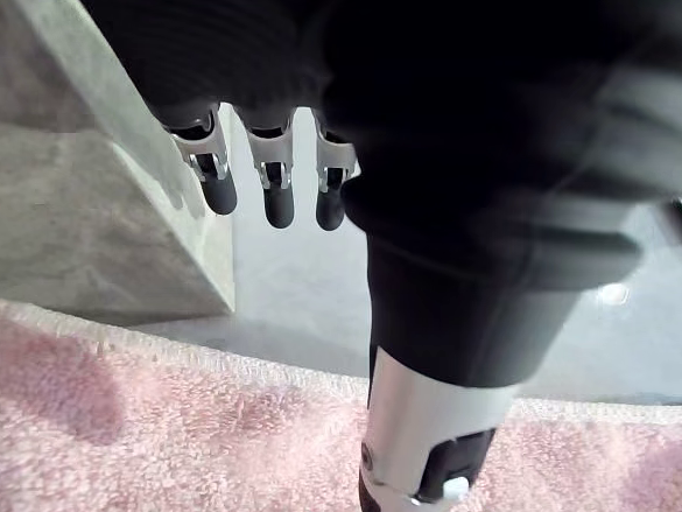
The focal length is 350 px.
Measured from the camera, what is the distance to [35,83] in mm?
97

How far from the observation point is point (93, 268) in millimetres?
182

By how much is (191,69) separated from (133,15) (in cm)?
1.3

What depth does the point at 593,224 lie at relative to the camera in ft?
0.17

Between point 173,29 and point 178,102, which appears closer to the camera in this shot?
point 173,29

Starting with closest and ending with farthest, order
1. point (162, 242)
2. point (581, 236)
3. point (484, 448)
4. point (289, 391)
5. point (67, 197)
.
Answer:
point (581, 236) < point (484, 448) < point (67, 197) < point (162, 242) < point (289, 391)

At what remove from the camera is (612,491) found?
0.20m

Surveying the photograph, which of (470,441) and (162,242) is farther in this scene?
(162,242)

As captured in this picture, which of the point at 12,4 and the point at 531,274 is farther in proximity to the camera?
the point at 12,4

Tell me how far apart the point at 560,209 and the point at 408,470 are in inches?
2.57

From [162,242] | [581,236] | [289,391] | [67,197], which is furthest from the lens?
[289,391]

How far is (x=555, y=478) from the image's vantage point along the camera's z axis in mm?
207

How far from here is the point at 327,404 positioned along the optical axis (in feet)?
0.72

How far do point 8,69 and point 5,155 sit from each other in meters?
0.04

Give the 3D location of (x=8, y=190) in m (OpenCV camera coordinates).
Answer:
(-0.120, -0.023, 0.130)

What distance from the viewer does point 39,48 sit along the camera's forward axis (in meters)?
0.09

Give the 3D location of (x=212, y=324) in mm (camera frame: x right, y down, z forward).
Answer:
(-99, 54, 273)

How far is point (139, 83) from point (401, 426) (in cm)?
9.9

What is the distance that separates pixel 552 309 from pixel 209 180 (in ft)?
0.47

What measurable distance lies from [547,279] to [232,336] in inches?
9.89

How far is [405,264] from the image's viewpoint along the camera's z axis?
60mm

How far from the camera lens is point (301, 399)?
22.0cm

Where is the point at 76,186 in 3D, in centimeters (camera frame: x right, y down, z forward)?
(-9.8, -2.6, 13.4)
